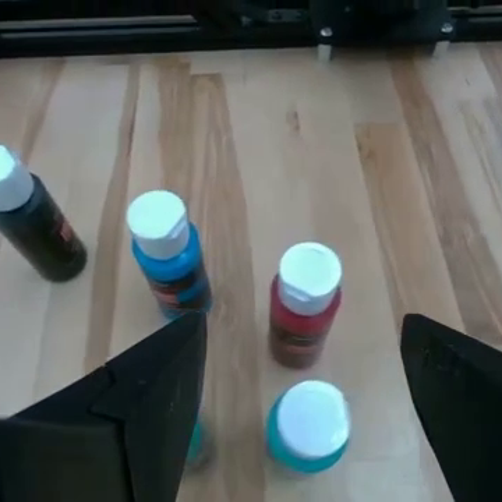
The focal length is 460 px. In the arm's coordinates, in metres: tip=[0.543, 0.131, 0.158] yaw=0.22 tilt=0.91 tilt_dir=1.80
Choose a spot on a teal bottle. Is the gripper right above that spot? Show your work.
Teal bottle: at (308, 421)
Spot straight below the gripper: (294, 399)
Error right in the picture: about 0.006 m
Error up in the picture: about -0.007 m
Picture right, in the arm's axes = (cos(yaw), sin(yaw)) = (cos(0.22), sin(0.22)) = (0.976, 0.218)
Picture up, in the arm's axes = (-sin(yaw), cos(yaw)) = (-0.218, 0.976)
Move = error right * picture right + error up * picture up = 0.006 * (0.976, 0.218) + (-0.007) * (-0.218, 0.976) = (0.007, -0.006) m
Target = tip + move = (0.543, 0.131) + (0.007, -0.006) = (0.550, 0.125) m
Distance to move = sqrt(0.007^2 + (-0.006)^2) = 0.009 m
Lined up (within 0.02 m)? 0.009 < 0.02, so yes
